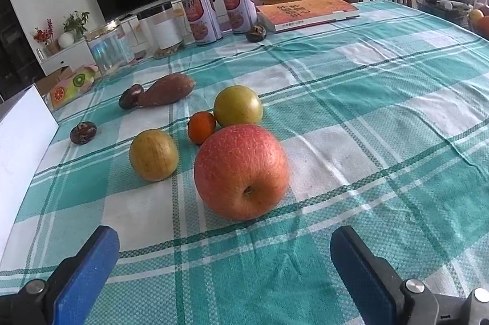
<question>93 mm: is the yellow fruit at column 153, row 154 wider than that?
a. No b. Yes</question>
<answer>a.</answer>
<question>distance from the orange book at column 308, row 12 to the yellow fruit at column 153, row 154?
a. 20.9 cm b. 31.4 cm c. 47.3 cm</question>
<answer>c.</answer>
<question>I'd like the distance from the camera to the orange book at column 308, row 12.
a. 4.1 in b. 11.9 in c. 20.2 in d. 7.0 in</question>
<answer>c.</answer>
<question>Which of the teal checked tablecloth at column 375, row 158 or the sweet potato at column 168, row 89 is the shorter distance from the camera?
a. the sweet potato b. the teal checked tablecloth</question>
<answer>b.</answer>
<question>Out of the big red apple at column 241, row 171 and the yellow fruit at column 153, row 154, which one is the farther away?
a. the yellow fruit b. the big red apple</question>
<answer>a.</answer>
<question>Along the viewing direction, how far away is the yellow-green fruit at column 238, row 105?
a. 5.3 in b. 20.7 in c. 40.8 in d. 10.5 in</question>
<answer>d.</answer>
